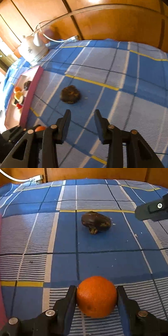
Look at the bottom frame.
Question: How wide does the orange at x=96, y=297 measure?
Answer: ~35 millimetres

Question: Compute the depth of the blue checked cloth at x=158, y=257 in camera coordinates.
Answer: ~177 millimetres

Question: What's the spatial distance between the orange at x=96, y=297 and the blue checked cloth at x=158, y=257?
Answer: ~129 millimetres

